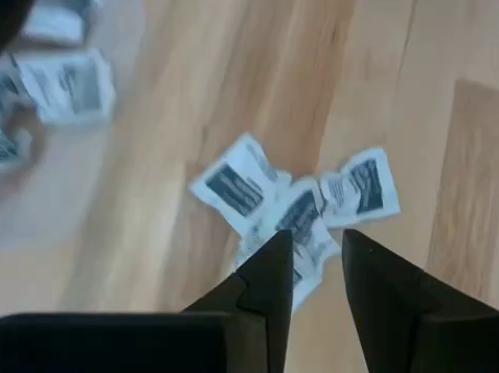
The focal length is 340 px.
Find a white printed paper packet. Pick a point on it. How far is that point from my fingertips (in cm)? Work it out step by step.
Where the fingertips would meet: at (320, 247), depth ~ 11.0 cm
White printed paper packet: at (360, 193), depth ~ 22.4 cm
Forward = object depth - fingertip depth = 22.4 - 11.0 = 11.4 cm
Right of the fingertips ~ 3.7 cm
Down from the fingertips ~ -1.5 cm
Straight-line distance = sqrt(forward**2 + right**2 + down**2) = sqrt(11.4**2 + 3.7**2 + (-1.5)**2) = 12.1 cm
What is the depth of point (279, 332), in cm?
7.3
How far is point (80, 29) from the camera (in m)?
0.222
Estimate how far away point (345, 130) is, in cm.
23.7
